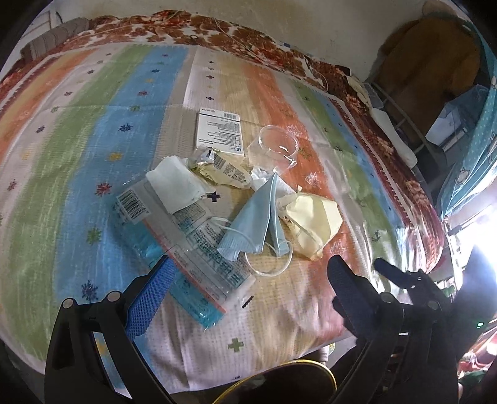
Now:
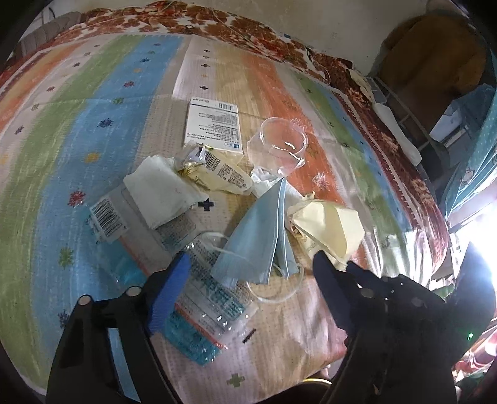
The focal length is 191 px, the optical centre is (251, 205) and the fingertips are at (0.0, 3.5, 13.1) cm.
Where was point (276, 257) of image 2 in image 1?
[270, 239]
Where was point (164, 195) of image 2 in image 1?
[180, 187]
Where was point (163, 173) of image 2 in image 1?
[179, 170]
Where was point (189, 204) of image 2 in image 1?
[200, 195]
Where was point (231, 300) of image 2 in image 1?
[233, 272]
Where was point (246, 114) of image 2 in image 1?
[247, 122]
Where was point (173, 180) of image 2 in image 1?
[187, 176]
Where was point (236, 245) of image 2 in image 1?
[237, 228]
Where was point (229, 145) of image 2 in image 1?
[233, 149]
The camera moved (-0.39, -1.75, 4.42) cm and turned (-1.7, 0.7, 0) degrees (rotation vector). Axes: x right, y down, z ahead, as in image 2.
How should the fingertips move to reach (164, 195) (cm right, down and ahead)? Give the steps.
Same point in image 1: (180, 187)
Lens distortion: small
Without the rotation = (180, 187) rotated by (1.7, -0.7, 0) degrees = (177, 181)
Disparity in y = 181 - 195 = -14 px
Pixels from centre = 181 - 205 = -24 px
Depth = (focal length · move down - pixels from centre · move ahead) / disparity = (191 · (-1.75) - (-24) · 4.42) / (-14) = (-334.25 - (-106.08)) / (-14) = -228.17 / (-14) = 16.3 cm
Right of the camera ≈ -8.0 cm
Down from the camera ≈ -1.0 cm
From the fingertips = (right, down, depth) - fingertips = (-8.0, -1.0, 16.3) - (0.0, 3.5, 13.1) = (-8.0, -4.5, 3.2) cm
Between the fingers? no
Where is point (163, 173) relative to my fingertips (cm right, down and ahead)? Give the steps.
Same point in image 1: (179, 170)
Lens distortion: too large to triangulate
Estimated depth ≈ 16.3 cm
Right of the camera ≈ -8.2 cm
Down from the camera ≈ -3.0 cm
From the fingertips = (right, down, depth) - fingertips = (-8.2, -3.0, 16.3) - (0.0, 3.5, 13.1) = (-8.2, -6.5, 3.2) cm
Between the fingers? no
